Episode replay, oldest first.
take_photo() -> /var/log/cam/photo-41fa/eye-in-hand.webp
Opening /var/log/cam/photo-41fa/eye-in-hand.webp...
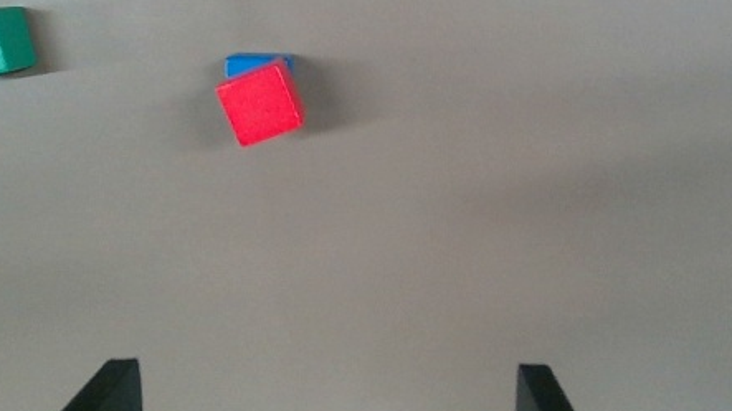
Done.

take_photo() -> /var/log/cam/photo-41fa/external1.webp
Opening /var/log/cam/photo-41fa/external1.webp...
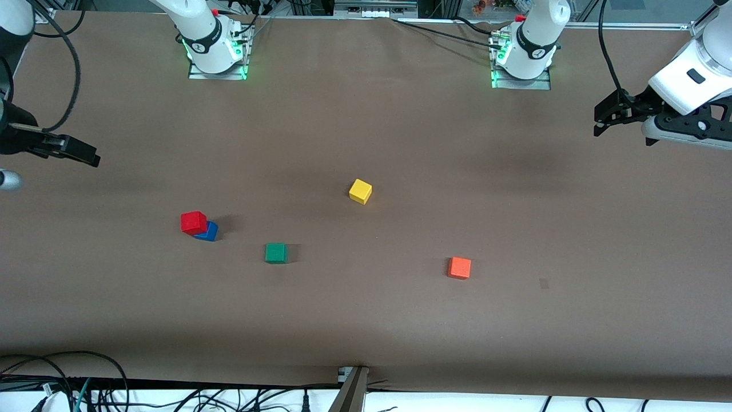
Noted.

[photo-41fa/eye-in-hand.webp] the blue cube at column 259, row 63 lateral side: Left.
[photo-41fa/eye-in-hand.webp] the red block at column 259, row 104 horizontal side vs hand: Left.
